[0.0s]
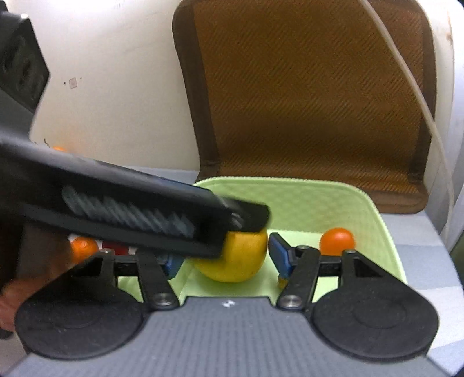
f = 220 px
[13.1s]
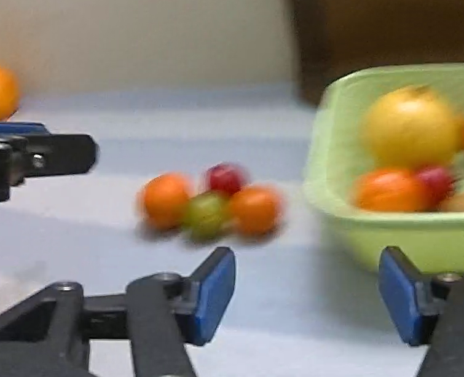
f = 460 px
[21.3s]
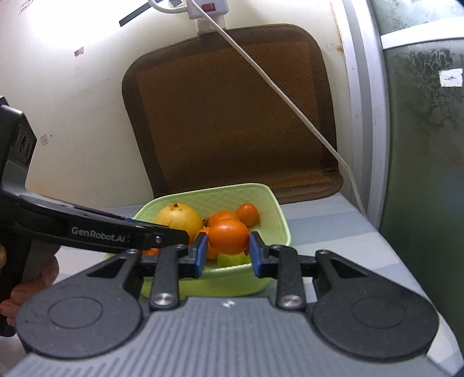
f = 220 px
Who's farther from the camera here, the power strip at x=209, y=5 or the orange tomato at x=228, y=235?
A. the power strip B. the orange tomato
A.
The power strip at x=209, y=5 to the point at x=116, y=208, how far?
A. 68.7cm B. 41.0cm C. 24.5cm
B.
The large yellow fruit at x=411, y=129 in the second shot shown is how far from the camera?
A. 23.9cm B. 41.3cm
A.
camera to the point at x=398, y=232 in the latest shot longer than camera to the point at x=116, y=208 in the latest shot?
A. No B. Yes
A.
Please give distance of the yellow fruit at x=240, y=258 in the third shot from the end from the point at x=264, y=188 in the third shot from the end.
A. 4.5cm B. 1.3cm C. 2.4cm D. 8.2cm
D.
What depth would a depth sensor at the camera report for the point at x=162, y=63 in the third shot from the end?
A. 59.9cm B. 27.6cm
B.
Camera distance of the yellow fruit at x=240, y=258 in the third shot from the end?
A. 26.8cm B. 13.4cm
B.
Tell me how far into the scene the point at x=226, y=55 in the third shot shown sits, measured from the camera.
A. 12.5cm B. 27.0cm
B.
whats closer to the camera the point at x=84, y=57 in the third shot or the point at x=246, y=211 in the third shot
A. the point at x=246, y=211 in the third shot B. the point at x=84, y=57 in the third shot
A.
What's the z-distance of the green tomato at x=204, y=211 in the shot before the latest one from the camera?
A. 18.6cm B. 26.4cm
B.
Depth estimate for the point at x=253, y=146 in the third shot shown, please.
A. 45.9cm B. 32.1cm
B.
